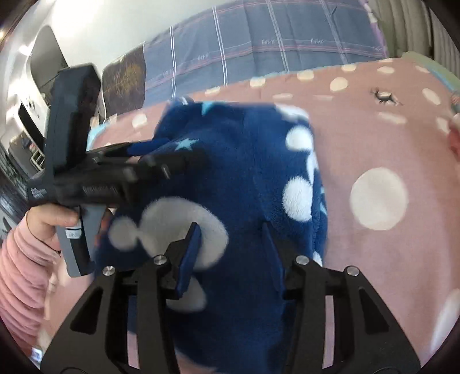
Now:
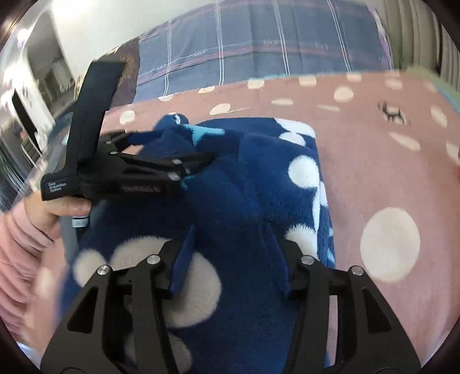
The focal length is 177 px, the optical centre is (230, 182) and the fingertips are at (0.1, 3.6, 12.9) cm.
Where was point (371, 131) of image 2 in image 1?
[363, 113]
